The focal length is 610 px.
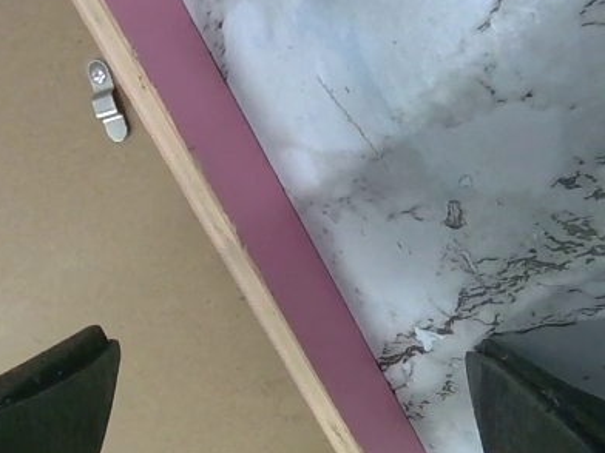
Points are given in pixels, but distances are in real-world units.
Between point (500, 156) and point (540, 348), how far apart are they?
47 millimetres

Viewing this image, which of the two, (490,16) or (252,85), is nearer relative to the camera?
(490,16)

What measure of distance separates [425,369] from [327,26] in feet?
0.31

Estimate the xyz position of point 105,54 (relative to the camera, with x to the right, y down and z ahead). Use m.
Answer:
(-0.053, -0.046, 0.168)

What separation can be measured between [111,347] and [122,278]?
81 millimetres

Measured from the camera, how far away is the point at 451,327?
151 mm

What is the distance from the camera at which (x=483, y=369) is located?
0.13 metres

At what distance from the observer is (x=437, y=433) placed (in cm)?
18.0

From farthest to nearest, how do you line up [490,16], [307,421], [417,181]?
[307,421] > [417,181] > [490,16]

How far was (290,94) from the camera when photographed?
15.2 cm

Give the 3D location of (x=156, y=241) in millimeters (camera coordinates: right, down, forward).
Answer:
(-50, 5, 211)

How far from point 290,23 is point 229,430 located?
0.16 m

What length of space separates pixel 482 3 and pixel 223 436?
7.40 inches

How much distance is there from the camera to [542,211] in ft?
0.38

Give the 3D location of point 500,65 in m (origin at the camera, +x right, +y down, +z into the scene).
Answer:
(0.035, -0.028, 0.108)

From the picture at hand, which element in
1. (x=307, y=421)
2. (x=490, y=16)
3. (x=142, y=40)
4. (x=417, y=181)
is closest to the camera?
(x=490, y=16)

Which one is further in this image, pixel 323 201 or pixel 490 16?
pixel 323 201

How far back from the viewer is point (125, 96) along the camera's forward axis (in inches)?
7.45

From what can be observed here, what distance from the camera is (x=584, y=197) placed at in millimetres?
108

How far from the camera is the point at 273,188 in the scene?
17.2 cm

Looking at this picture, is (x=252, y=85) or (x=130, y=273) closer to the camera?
(x=252, y=85)

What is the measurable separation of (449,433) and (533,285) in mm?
70

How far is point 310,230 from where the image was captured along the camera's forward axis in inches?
6.87
